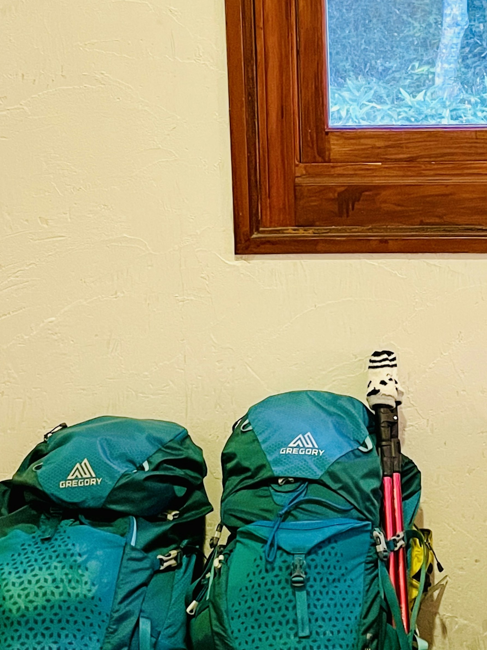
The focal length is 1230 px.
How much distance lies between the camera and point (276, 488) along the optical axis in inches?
77.6

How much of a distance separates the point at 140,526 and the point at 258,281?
0.49 meters

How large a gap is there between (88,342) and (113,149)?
1.16 ft

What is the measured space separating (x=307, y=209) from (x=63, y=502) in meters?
0.67

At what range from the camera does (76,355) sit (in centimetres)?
228

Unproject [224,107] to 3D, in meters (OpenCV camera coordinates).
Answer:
(-0.03, -0.38, 2.17)

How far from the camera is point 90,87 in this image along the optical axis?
219cm

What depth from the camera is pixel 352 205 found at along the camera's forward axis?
2.19 m

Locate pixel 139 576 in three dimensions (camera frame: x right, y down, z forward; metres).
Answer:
(-0.16, 0.40, 1.98)

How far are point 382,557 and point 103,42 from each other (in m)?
1.01

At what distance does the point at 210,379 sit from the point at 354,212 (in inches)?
15.8

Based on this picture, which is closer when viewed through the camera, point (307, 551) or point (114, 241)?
point (307, 551)

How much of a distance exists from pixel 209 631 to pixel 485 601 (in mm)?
596

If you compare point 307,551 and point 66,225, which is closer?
point 307,551

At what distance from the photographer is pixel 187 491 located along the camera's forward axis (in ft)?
6.92

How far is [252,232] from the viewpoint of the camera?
220cm

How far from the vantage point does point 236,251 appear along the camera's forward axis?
7.23ft

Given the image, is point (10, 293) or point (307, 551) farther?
point (10, 293)

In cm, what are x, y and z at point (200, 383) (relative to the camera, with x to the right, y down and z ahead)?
(-8, 11, 226)

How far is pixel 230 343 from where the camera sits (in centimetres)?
224

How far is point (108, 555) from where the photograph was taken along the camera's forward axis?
1.97 m
